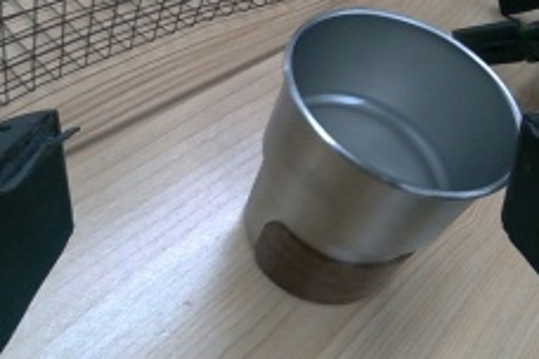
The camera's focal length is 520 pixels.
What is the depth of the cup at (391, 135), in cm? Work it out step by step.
True span ~ 10.4 cm
Edge pixels: (349, 300), (420, 23)
Apparent span = sqrt((420 - 349)**2 + (300 - 23)**2) = 286 px
Depth = focal length * true span / apparent span = 520 * 10.4 / 286 = 18.9 cm
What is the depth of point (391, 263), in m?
0.174
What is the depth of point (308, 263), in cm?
17.8
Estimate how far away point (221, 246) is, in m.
0.203
